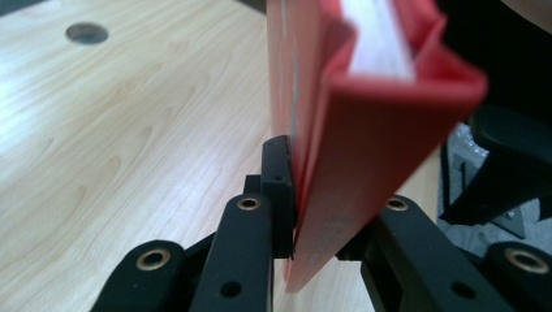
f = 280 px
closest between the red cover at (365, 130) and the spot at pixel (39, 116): the red cover at (365, 130)
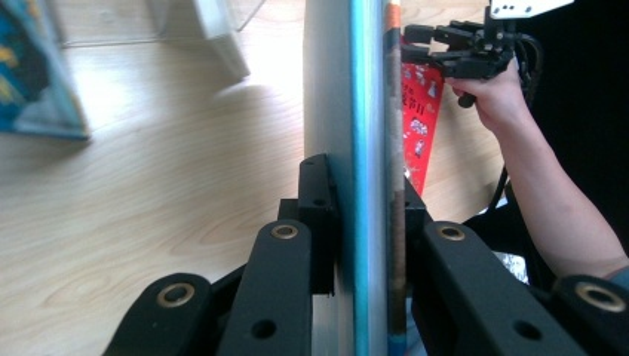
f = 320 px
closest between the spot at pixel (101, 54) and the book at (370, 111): the book at (370, 111)
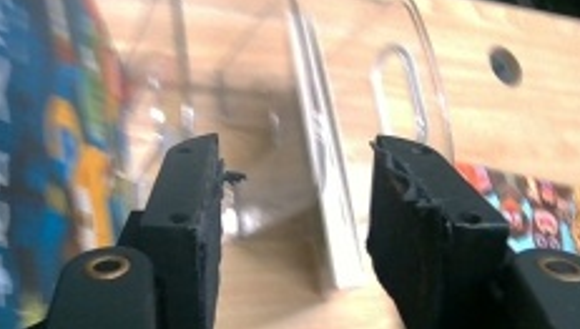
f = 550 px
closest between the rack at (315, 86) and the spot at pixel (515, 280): the spot at pixel (515, 280)
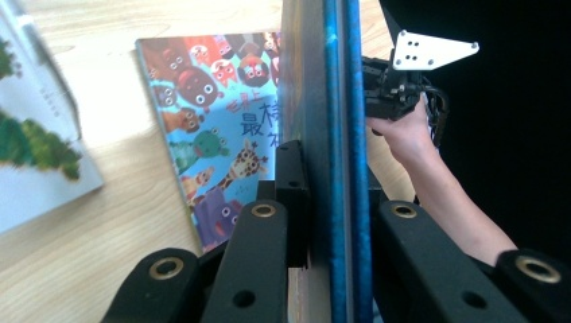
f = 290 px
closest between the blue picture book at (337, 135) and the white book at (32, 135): the blue picture book
